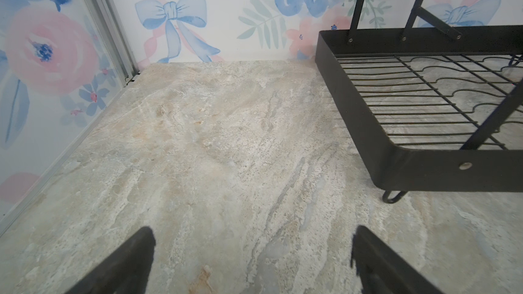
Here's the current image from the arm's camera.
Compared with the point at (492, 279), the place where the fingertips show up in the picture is higher.
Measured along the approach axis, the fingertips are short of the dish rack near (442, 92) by 23.6 centimeters.
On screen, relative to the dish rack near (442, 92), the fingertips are lower.
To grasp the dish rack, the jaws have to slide right.
